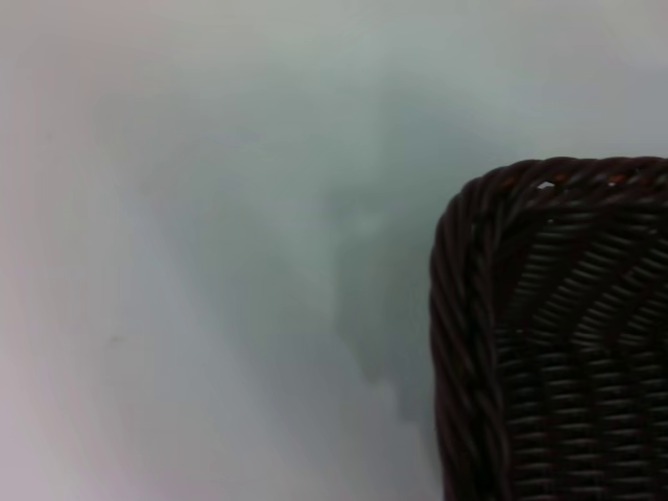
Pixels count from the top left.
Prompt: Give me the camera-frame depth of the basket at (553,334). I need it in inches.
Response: 11.6 in

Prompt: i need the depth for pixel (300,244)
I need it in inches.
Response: 12.3 in

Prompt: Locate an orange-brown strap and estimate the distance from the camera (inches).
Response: no orange-brown strap in view

